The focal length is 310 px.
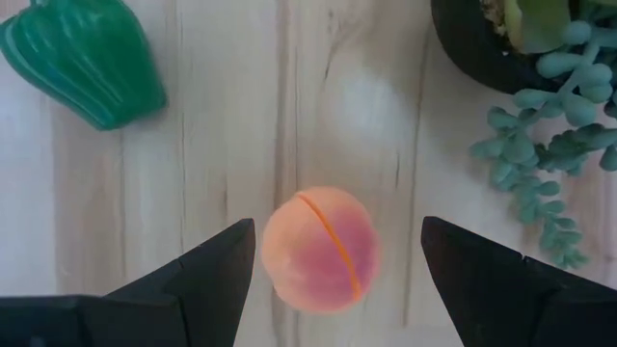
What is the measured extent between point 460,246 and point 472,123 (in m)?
0.10

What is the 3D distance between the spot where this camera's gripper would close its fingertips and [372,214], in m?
0.06

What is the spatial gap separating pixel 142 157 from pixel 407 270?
0.15 meters

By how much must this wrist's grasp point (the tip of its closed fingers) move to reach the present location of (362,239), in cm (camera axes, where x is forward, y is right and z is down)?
(1.9, 1.1, 0.8)

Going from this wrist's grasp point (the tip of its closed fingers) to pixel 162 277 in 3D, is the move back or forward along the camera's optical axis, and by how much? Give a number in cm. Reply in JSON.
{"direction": "back", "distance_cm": 4.4}

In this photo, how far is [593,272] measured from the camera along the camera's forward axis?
16.9cm

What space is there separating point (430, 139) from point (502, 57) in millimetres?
62

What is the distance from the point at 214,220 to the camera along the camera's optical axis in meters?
0.16

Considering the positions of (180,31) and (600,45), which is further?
(180,31)

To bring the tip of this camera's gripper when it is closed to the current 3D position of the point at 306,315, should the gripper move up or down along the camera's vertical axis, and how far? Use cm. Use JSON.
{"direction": "down", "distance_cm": 5.6}

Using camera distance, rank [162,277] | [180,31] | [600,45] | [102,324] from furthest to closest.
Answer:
[180,31] → [600,45] → [162,277] → [102,324]

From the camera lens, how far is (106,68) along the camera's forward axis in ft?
0.40

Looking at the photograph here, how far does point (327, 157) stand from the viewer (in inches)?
6.37

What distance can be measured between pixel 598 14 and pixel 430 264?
8.8cm

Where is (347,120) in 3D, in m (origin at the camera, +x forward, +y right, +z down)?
(0.161, 0.020, -0.028)

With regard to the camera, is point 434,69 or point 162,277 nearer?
point 162,277

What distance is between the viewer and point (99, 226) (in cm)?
16.0

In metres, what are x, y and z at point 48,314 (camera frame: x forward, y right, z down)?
(0.035, -0.030, 0.016)

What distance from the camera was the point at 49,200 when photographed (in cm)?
15.9

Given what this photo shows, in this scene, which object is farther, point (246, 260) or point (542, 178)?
point (542, 178)

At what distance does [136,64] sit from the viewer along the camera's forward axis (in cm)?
13.0

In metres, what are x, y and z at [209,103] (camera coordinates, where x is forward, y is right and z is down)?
(0.158, -0.050, -0.036)

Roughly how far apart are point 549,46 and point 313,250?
4.09 inches

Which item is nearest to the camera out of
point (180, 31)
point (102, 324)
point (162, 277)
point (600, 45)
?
point (102, 324)

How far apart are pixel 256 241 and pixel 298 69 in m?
0.09

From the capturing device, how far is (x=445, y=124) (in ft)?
0.53

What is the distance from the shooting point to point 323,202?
0.13 m
